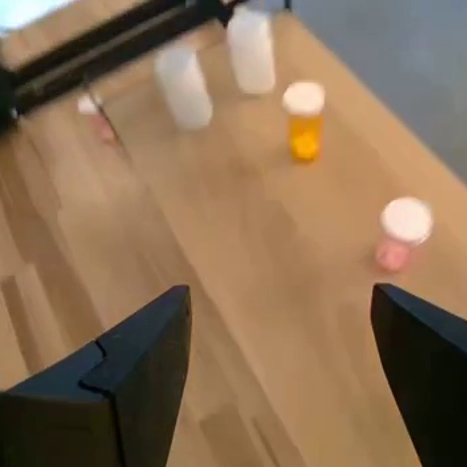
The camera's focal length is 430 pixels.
(1) If the white bottle at pixel x=248, y=27 were knocked directly away from the cap at pixel x=406, y=215, would it slide toward the right or left edge of the picture?
[a] left [b] right
Solution: a
(2) If a sheet slid horizontally across the camera's lens and covered the white bottle at pixel x=248, y=27 before the cap at pixel x=406, y=215, which side did it come in from, left or right?
[a] left [b] right
Solution: a
